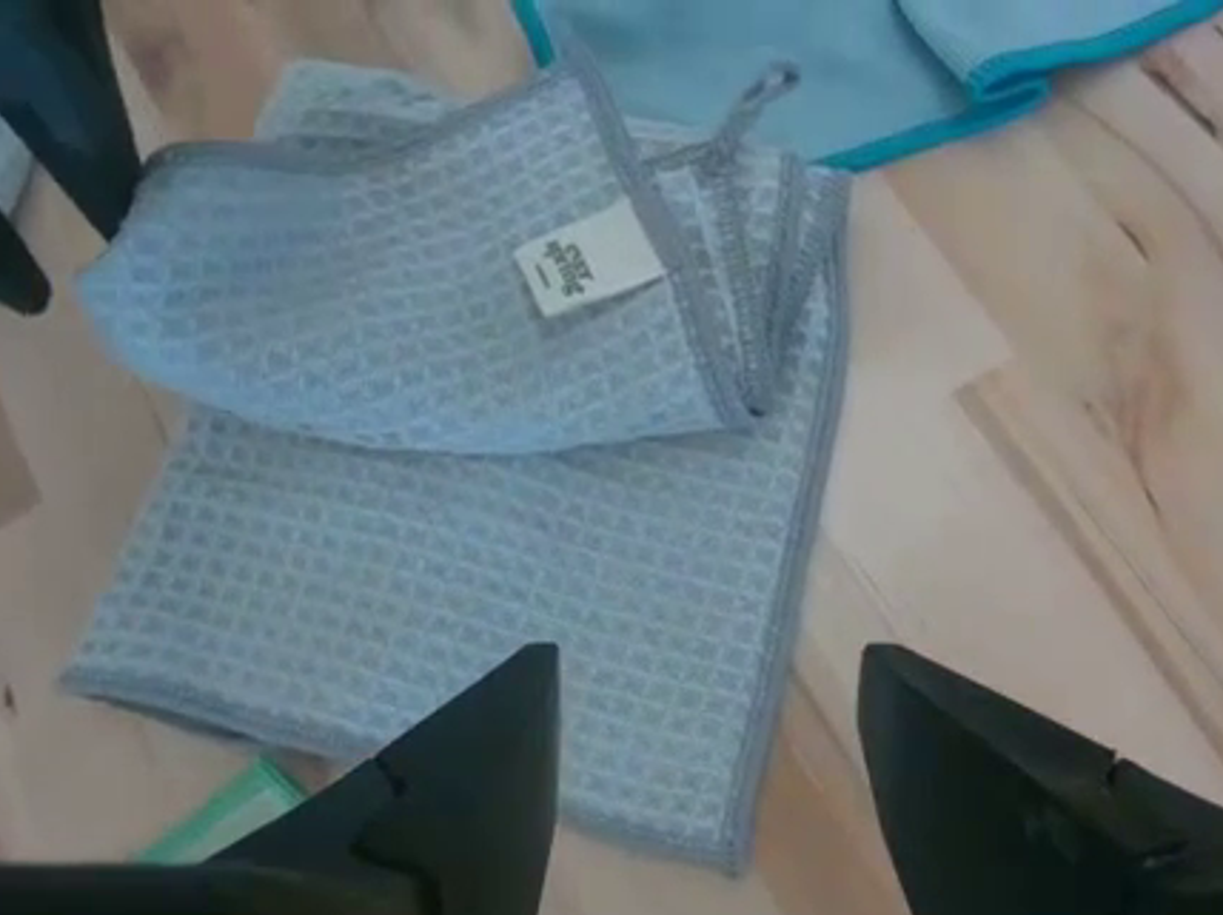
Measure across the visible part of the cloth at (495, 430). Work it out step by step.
Real size ≈ 17.8 cm
Endpoints: (110, 347), (818, 501)
Size in pixels = √((818 − 110)² + (501 − 347)²) = 725 px
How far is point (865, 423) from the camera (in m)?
0.25
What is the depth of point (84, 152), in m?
0.19
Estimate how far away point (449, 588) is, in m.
0.25
